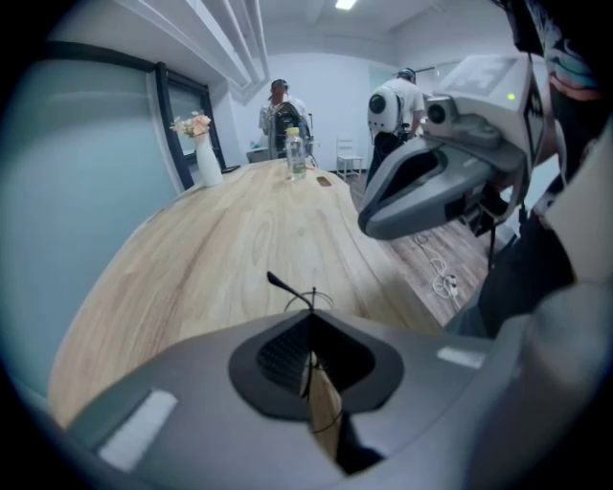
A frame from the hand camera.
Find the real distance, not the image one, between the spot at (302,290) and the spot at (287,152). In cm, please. About 42.1 cm
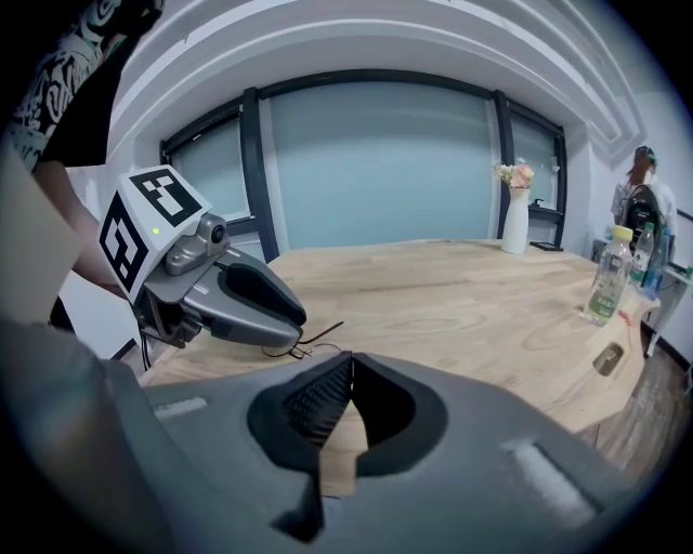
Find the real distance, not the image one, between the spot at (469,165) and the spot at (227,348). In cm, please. About 114.3 cm
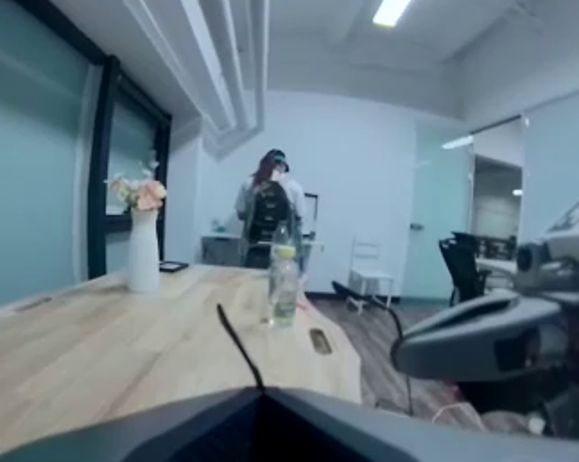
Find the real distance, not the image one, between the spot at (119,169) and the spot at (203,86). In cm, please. About 66.5 cm
